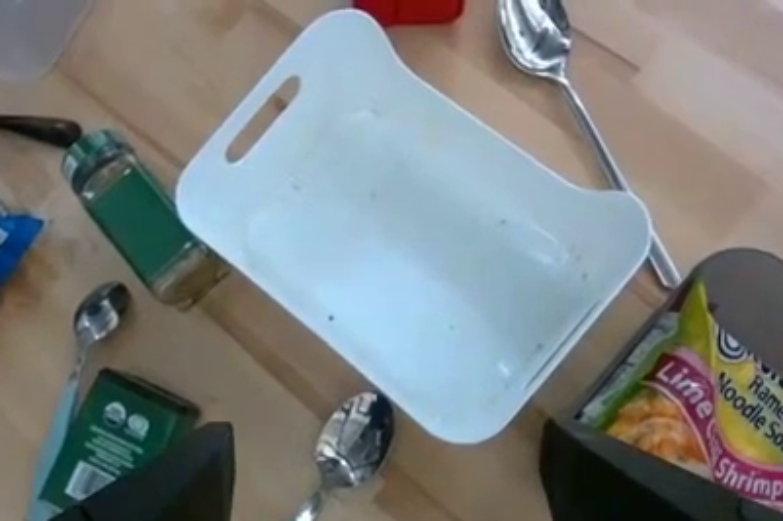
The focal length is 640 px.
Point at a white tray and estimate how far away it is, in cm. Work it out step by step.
Location: (426, 244)
Edges: (315, 333), (488, 128)
Size in the image = sqrt((488 - 315)^2 + (333 - 128)^2) = 268 px
True size: about 14.4 cm
Distance = focal length * true size / size in the image = 640 * 14.4 / 268 = 34.4 cm
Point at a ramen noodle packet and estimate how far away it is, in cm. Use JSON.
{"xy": [694, 400], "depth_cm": 25.8}
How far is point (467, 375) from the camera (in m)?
0.352
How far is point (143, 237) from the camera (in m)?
0.351
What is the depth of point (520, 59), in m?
0.368
